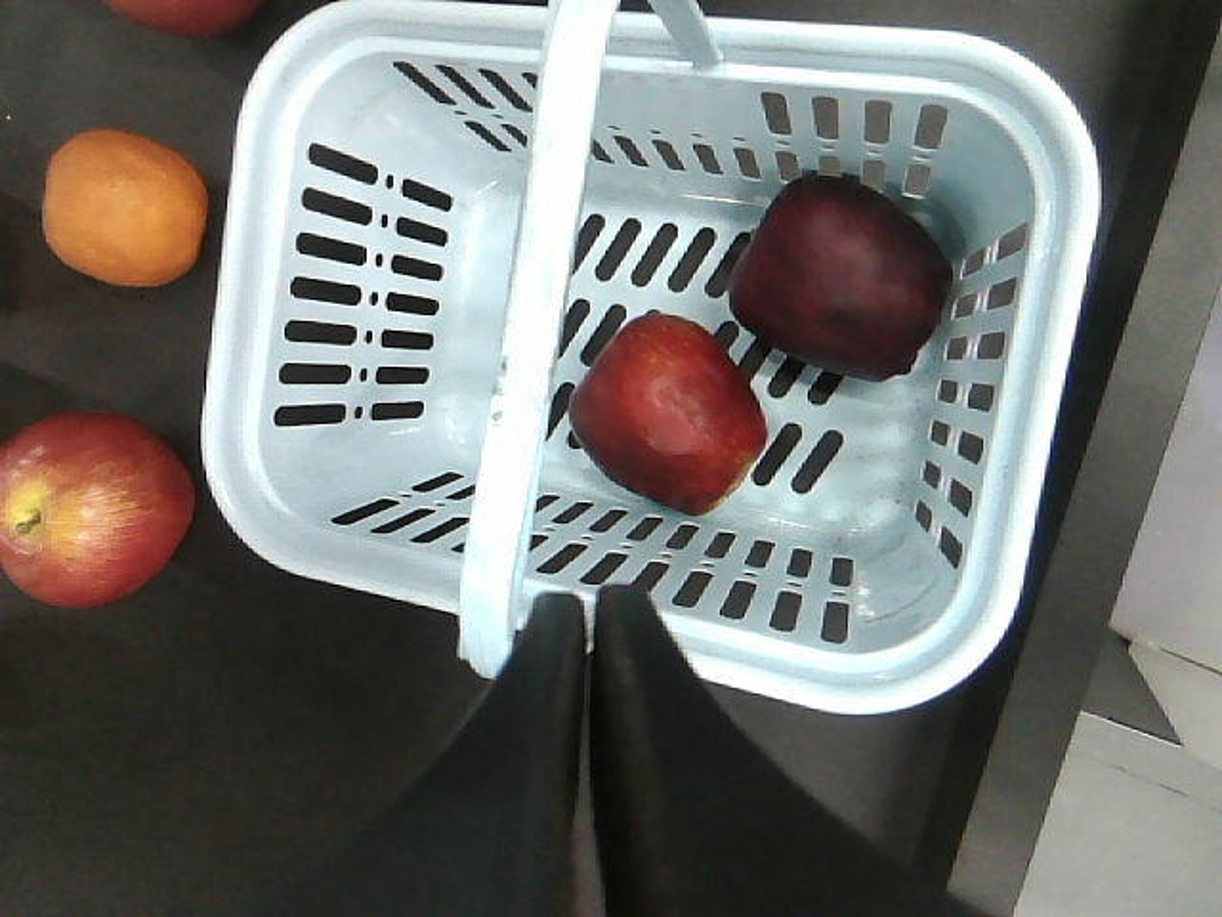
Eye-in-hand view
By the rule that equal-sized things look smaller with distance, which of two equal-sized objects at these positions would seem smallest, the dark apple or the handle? The dark apple.
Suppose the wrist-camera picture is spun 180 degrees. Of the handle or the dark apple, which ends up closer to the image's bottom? The dark apple.
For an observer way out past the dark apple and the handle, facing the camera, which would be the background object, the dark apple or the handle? The handle.
